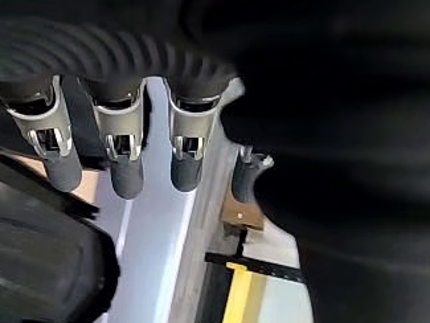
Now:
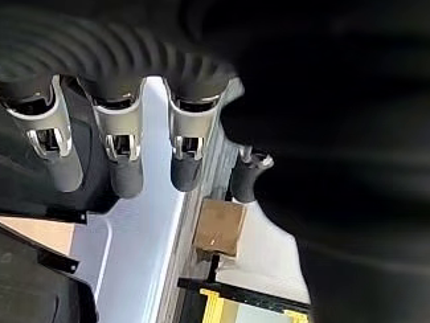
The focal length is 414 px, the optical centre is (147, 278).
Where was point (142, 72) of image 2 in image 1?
on the gripper
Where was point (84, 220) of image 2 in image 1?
[103, 168]
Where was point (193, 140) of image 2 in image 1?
on the gripper
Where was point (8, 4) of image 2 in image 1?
on the gripper
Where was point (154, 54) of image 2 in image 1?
on the gripper
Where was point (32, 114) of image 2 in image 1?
on the gripper
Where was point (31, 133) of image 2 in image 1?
on the gripper
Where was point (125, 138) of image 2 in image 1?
on the gripper
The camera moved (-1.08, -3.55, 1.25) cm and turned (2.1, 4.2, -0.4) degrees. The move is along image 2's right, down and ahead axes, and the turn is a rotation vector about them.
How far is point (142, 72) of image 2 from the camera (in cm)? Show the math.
In image 1: it moves with the camera, so can't triangulate
Estimated depth ≈ 9.3 cm
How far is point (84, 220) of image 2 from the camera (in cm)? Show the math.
In image 1: (103, 168)
Lens distortion: small
Corrected for the turn = (103, 168) rotated by (-2.1, -4.2, 0.4) degrees = (73, 183)
Shift in y = 183 - 220 = -37 px
Pixels from centre = 183 - 278 = -95 px
Depth = (focal length × move down - pixels from centre × move ahead) / shift = (414 × (-3.55) - (-95) × 1.25) / (-37) = (-1469.7 - (-118.75)) / (-37) = -1350.95 / (-37) = 36.5 cm
